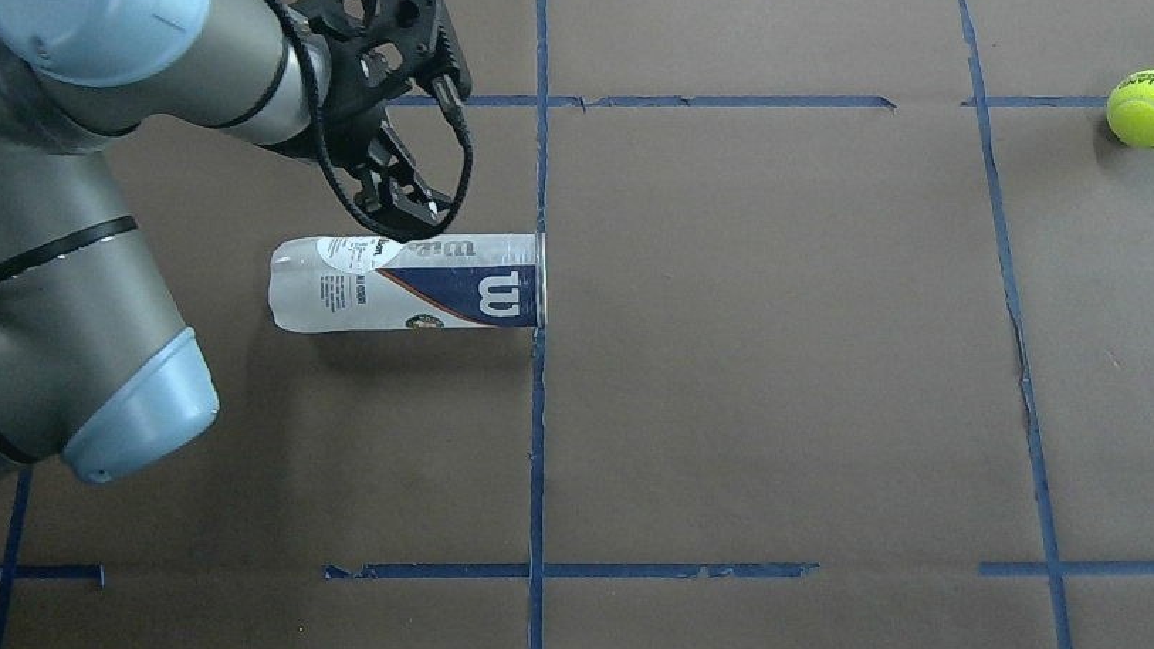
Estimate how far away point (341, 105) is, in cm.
53.9
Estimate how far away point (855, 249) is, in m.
0.853
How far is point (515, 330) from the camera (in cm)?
81.8
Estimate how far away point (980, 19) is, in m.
0.930
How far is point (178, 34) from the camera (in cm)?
41.7
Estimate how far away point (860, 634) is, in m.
0.741
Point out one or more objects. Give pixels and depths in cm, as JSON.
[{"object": "Roland Garros tennis ball", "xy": [1147, 108], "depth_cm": 83.7}]
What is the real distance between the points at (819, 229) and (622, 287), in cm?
17.9
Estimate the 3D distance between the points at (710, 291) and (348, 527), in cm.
34.6
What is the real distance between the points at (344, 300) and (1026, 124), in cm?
61.7
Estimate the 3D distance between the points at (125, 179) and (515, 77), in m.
0.353
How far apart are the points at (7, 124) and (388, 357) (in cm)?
41.6
